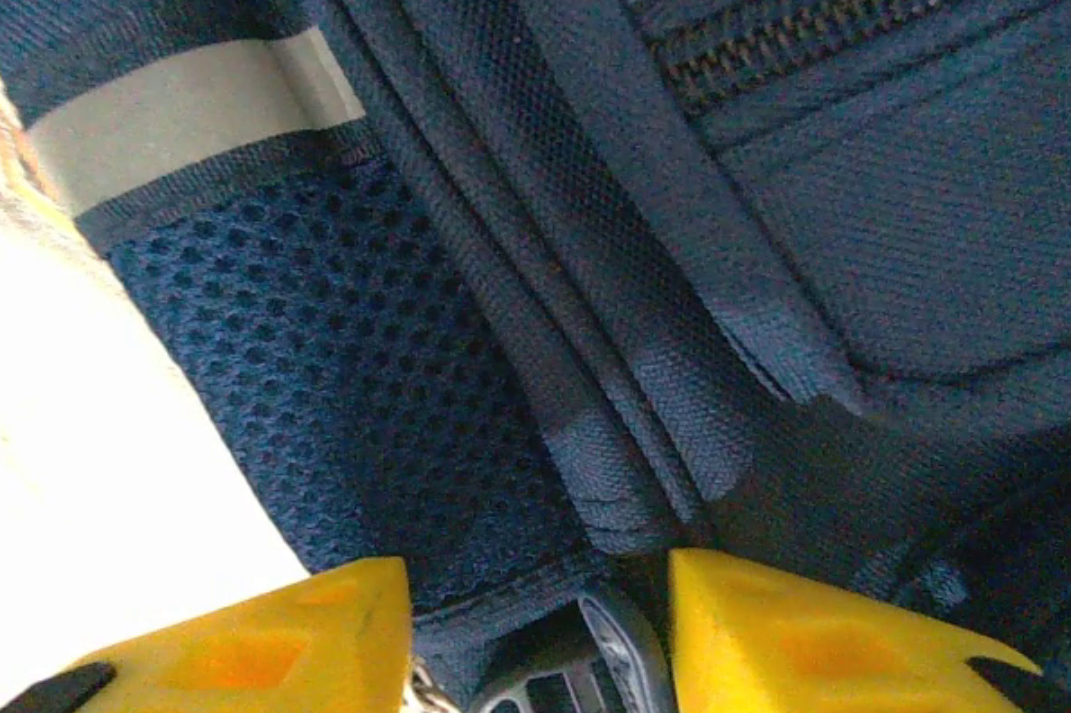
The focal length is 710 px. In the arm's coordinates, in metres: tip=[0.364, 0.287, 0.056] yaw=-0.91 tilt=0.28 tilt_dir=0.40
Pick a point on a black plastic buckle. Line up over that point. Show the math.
Black plastic buckle: pixel (596, 692)
Spot straight below the gripper: (537, 585)
Offset right in the picture ≈ 0.009 m
Offset up in the picture ≈ -0.020 m
Picture right, in the arm's axes = (cos(yaw), sin(yaw)) = (cos(-0.91), sin(-0.91)) = (0.614, -0.790)
Picture up, in the arm's axes = (-sin(yaw), cos(yaw)) = (0.790, 0.614)
Move = offset right * picture right + offset up * picture up = 0.009 * (0.614, -0.790) + (-0.020) * (0.790, 0.614) = (-0.010, -0.019) m
Target = tip + move = (0.364, 0.287) + (-0.010, -0.019) = (0.354, 0.268) m
Distance to move = sqrt((-0.010)^2 + (-0.019)^2) = 0.021 m
Lined up before the move (within 0.02 m)? 0.021 >= 0.02, so no
